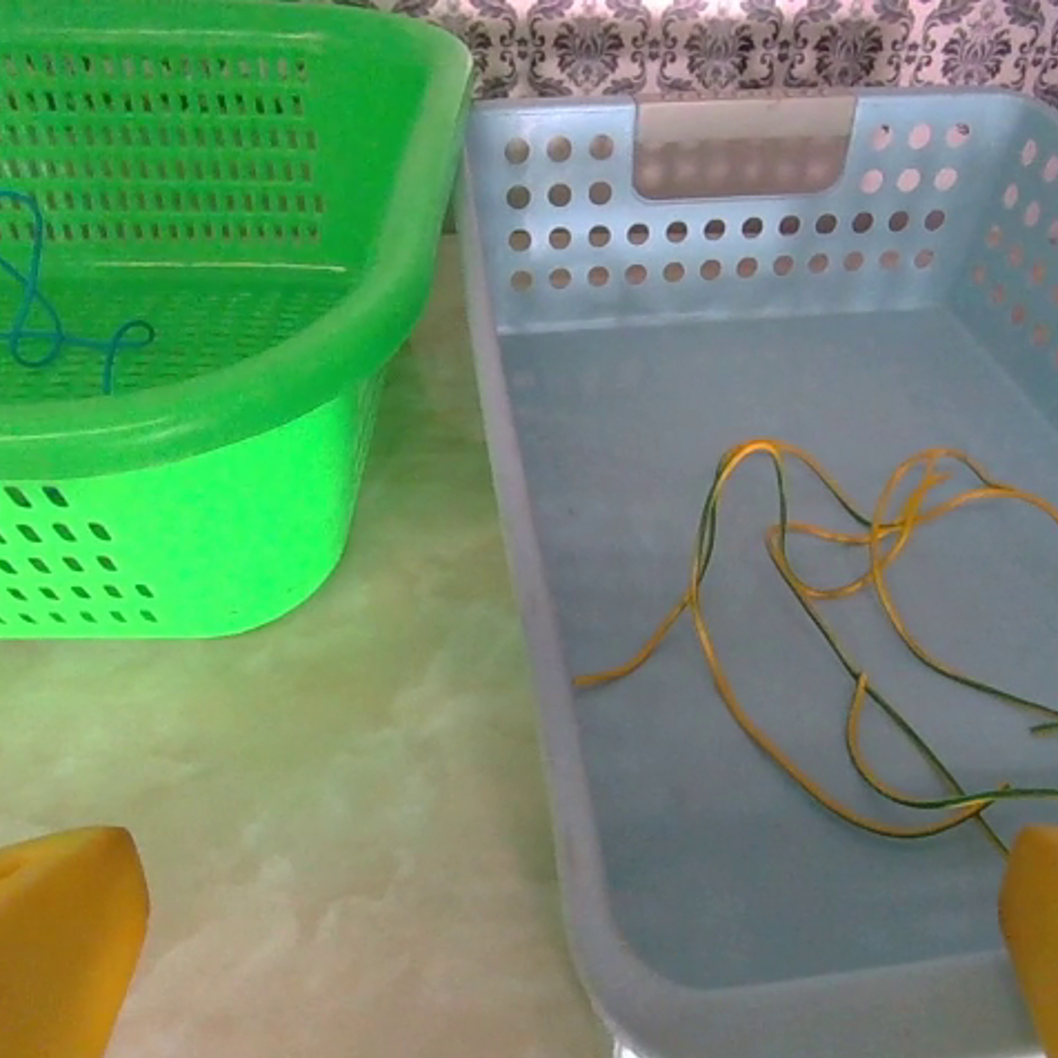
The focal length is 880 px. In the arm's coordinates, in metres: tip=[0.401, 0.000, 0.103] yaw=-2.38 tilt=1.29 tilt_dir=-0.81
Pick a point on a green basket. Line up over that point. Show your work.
Green basket: pixel (196, 425)
Going straight down, the gripper lands at: (577, 911)
Error right in the image ≈ -0.063 m
Error up in the image ≈ 0.077 m
Image right, in the arm's axes = (cos(yaw), sin(yaw)) = (cos(-2.38), sin(-2.38)) = (-0.724, -0.690)
Image up, in the arm's axes = (-sin(yaw), cos(yaw)) = (0.690, -0.724)
Move = error right * image right + error up * image up = -0.063 * (-0.724, -0.690) + 0.077 * (0.690, -0.724) = (0.099, -0.012) m
Target = tip + move = (0.401, 0.000) + (0.099, -0.012) = (0.500, -0.012) m
Distance to move = sqrt(0.099^2 + (-0.012)^2) = 0.100 m
Lined up already (within 0.02 m)? 0.100 >= 0.02, so no
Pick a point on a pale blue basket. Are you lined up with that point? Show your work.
Pale blue basket: pixel (530, 559)
Going straight down, the gripper lands at: (577, 911)
Error right in the image ≈ -0.007 m
Error up in the image ≈ 0.055 m
Image right, in the arm's axes = (cos(yaw), sin(yaw)) = (cos(-2.38), sin(-2.38)) = (-0.724, -0.690)
Image up, in the arm's axes = (-sin(yaw), cos(yaw)) = (0.690, -0.724)
Move = error right * image right + error up * image up = -0.007 * (-0.724, -0.690) + 0.055 * (0.690, -0.724) = (0.043, -0.035) m
Target = tip + move = (0.401, 0.000) + (0.043, -0.035) = (0.444, -0.035) m
Distance to move = sqrt(0.043^2 + (-0.035)^2) = 0.055 m
Lined up (within 0.02 m)? 0.055 >= 0.02, so no
